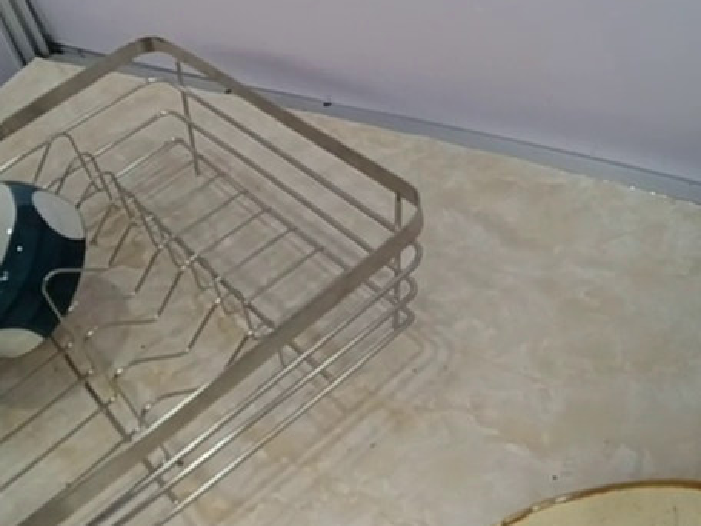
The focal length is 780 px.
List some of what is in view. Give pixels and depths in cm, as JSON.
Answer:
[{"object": "rack", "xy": [289, 123], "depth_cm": 47.9}]

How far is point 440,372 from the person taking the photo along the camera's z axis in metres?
0.457

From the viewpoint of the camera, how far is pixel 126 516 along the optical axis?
1.399 feet

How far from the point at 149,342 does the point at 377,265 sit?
0.671 ft

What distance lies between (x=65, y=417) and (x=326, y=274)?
0.642ft

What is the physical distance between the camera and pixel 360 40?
61.1cm

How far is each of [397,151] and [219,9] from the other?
218 millimetres

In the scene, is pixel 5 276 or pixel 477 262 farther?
pixel 477 262

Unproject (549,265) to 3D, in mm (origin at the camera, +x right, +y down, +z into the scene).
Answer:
(128, 2, 497)

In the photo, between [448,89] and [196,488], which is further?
[448,89]

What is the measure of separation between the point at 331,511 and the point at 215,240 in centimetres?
23.3

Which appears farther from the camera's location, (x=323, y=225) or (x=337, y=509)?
(x=323, y=225)

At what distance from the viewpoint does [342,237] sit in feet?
1.791

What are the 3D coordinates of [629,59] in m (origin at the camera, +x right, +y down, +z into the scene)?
(0.184, -0.133, 0.494)

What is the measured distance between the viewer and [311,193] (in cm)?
58.2

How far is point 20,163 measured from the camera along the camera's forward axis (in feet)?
2.235

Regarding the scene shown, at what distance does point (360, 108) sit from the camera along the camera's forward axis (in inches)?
26.11

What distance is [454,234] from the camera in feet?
1.737
